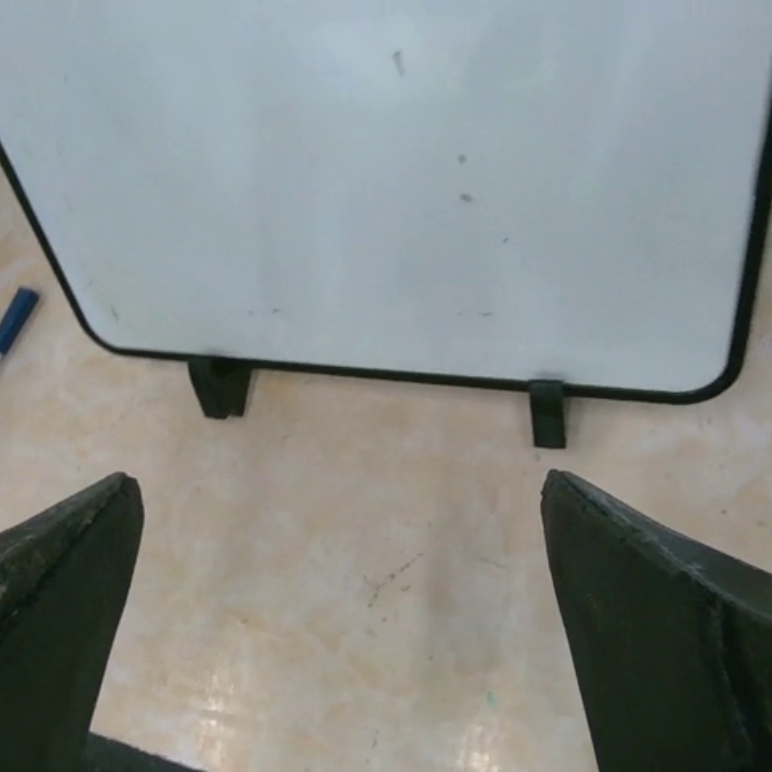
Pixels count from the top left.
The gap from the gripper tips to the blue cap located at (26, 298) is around 13.2 inches.
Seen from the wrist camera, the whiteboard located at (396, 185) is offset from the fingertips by 0.7 inches to the right.
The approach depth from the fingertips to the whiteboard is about 5.1 inches.
